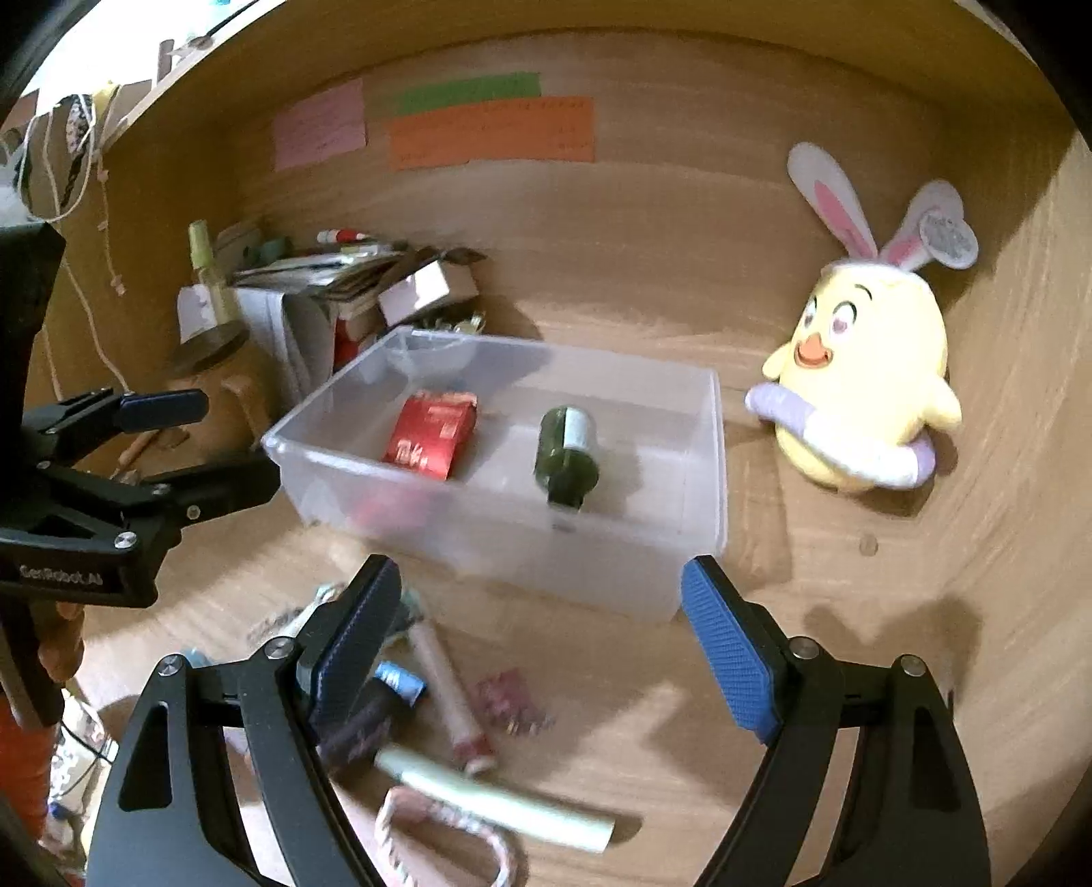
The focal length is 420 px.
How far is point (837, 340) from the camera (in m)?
0.225
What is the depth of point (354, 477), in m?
0.210
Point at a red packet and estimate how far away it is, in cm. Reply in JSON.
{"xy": [434, 426], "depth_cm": 30.8}
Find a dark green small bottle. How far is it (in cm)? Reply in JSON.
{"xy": [566, 469], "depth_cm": 25.8}
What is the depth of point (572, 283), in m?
0.383
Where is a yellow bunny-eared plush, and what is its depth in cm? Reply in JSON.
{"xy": [866, 355], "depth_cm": 20.6}
